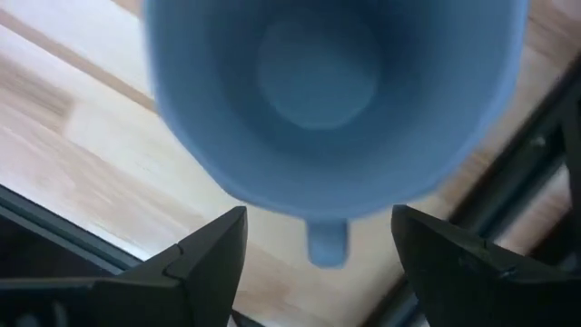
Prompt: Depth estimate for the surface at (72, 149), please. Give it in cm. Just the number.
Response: 18.4

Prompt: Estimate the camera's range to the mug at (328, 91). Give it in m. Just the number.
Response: 0.160

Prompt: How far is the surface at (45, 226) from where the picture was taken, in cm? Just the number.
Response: 20.0

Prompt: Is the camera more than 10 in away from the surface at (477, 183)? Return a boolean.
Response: false

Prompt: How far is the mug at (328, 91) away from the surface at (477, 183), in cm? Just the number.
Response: 10.1

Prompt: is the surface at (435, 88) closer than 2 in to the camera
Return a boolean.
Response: false

